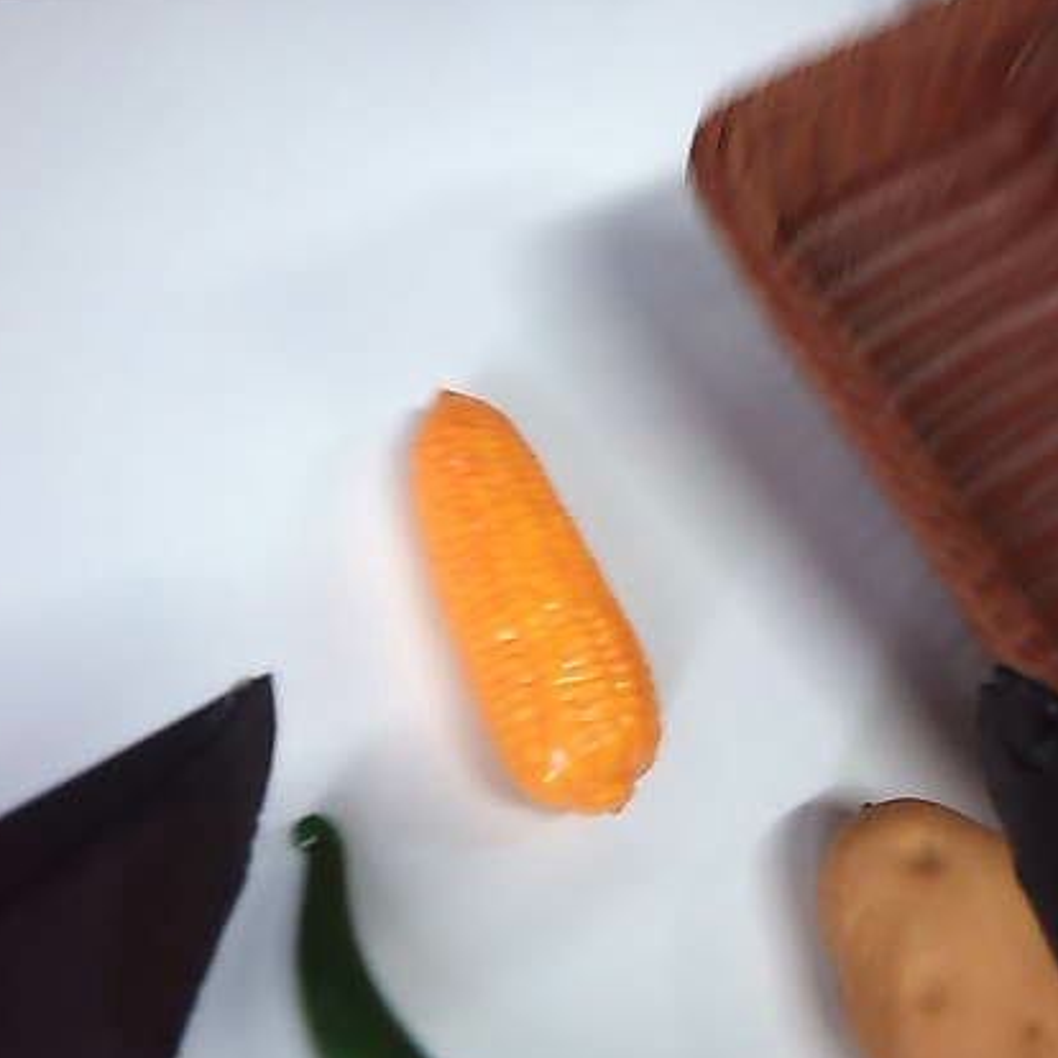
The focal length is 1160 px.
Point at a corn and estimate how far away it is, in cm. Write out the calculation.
Location: (548, 647)
Edge pixels: (454, 632), (598, 573)
Size in pixels = √((598 − 454)² + (632 − 573)²) = 156 px
Physical size ≈ 4.3 cm
Distance = focal length × physical size / size in pixels = 1160 × 4.3 / 156 = 32.0 cm
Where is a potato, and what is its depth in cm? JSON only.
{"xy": [951, 980], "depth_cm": 28.8}
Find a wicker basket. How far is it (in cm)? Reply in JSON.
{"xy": [997, 213], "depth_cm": 43.5}
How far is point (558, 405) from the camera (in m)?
0.412
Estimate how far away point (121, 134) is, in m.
0.411
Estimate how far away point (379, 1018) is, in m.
0.269
